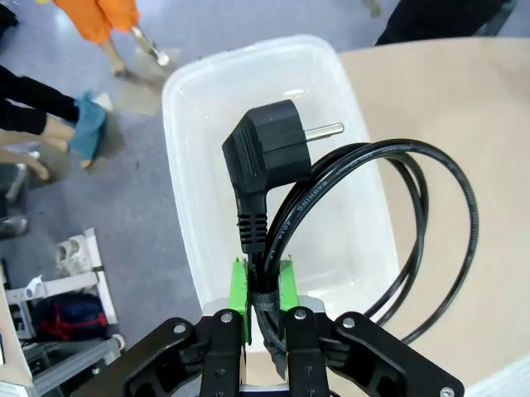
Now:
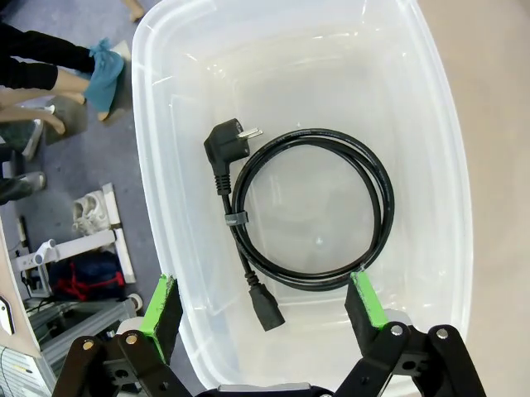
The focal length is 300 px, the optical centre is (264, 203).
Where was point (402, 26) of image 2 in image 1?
[334, 85]
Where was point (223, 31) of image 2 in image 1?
[218, 91]
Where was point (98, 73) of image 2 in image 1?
[82, 122]
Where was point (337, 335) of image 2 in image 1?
hidden
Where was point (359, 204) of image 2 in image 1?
[315, 208]
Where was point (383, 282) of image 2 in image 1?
[339, 265]
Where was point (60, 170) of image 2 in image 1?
[42, 215]
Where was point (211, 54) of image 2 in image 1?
[208, 107]
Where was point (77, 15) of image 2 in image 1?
[61, 64]
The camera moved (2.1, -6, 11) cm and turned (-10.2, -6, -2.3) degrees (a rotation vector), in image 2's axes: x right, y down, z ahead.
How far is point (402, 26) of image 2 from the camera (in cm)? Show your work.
Match in image 1: (334, 85)
Lens distortion: too large to triangulate
Depth ≈ 16.6 cm
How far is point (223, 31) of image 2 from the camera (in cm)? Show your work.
Match in image 1: (218, 91)
Lens distortion: too large to triangulate
Depth ≈ 23.7 cm
